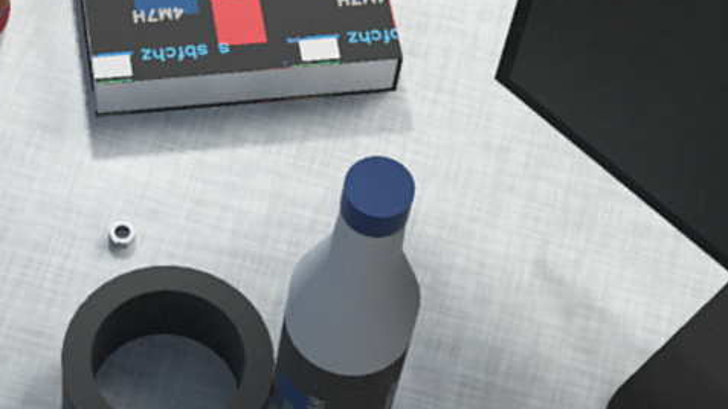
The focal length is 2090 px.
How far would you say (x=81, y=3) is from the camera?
1.18 metres

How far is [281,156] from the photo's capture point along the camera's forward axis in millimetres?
1146

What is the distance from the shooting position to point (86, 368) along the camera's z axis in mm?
1013

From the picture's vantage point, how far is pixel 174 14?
114.6 centimetres

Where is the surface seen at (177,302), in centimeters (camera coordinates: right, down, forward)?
(-9.4, 5.0, 105.1)

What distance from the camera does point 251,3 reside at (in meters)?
1.16

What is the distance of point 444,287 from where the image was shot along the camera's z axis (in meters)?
1.11

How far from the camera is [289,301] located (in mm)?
946

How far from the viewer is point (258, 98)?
1.16 m

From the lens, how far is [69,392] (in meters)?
1.00
